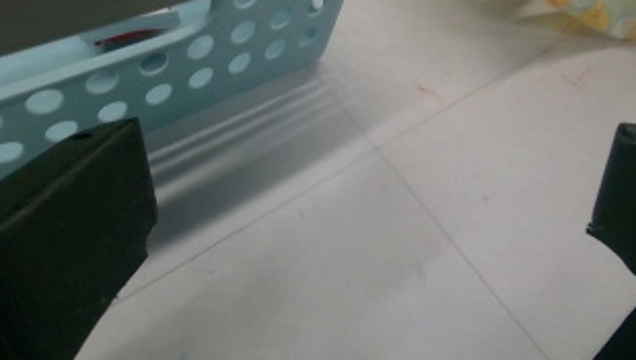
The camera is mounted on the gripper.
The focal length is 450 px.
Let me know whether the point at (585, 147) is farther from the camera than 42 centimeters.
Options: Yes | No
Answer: No
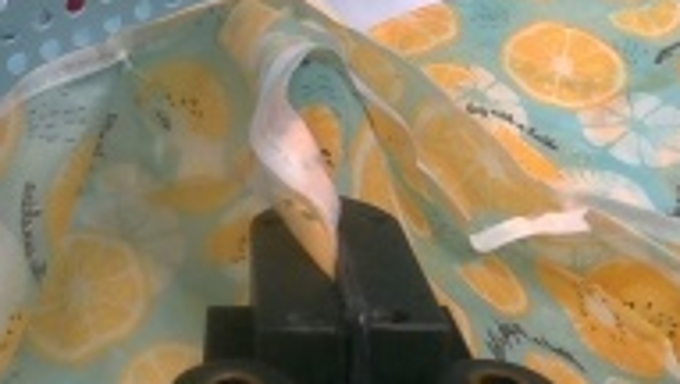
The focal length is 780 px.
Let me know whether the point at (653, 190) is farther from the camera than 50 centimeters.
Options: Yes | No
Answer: No
